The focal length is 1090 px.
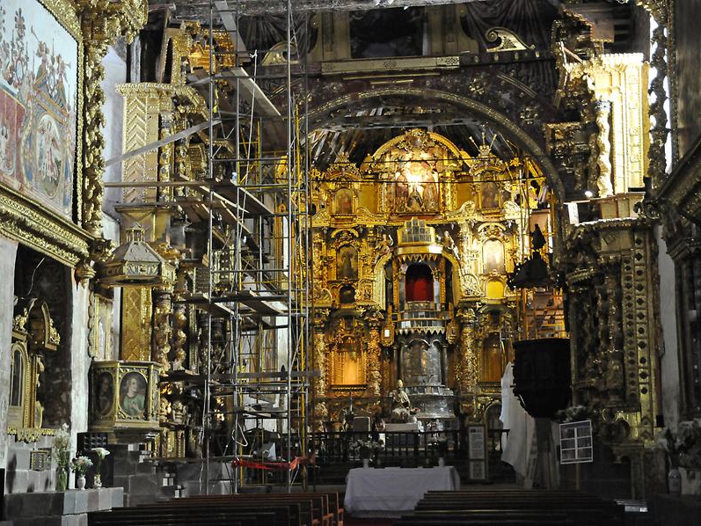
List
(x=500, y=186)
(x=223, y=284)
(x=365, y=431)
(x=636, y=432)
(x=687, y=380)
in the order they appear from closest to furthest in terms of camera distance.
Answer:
(x=687, y=380) → (x=636, y=432) → (x=223, y=284) → (x=365, y=431) → (x=500, y=186)

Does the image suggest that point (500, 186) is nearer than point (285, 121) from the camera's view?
No

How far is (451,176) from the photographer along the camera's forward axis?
110 feet

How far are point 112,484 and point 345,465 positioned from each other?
10.1 meters

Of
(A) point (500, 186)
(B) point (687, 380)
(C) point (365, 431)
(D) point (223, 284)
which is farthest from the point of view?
(A) point (500, 186)

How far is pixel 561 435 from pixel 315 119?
8.73 metres

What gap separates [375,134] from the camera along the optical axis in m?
34.0

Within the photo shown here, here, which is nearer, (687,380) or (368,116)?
(687,380)

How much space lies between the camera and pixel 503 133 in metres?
21.4

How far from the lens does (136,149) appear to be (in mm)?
16849

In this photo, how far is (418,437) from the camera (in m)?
23.4

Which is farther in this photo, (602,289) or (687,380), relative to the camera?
(602,289)

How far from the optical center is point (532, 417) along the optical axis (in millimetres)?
21307

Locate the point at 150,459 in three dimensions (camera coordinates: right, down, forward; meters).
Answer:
(-3.03, 2.98, 16.50)

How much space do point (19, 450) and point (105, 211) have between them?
18.0 feet

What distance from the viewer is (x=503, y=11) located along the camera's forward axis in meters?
22.0

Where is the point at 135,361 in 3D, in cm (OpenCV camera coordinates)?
(-300, 138, 1514)

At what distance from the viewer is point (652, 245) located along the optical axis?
1633 centimetres

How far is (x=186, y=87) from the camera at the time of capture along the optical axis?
62.0 feet

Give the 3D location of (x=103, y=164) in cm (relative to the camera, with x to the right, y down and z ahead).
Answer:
(-354, -140, 1555)

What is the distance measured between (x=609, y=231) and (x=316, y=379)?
54.7 ft

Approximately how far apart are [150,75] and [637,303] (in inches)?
374

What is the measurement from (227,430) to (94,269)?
269 inches
